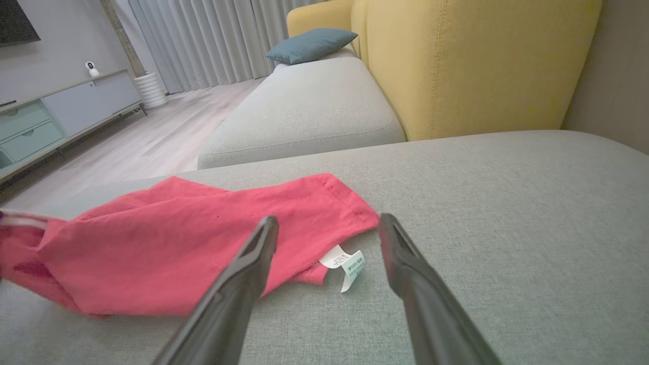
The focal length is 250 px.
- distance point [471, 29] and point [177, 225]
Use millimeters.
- 536 mm
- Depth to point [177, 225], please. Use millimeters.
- 231 mm
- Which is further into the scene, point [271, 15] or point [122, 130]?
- point [271, 15]
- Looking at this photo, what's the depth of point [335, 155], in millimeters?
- 426 mm
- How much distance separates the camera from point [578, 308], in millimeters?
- 174 mm
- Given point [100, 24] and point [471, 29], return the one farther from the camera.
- point [100, 24]
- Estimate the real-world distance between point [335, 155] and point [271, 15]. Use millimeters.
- 3601 mm
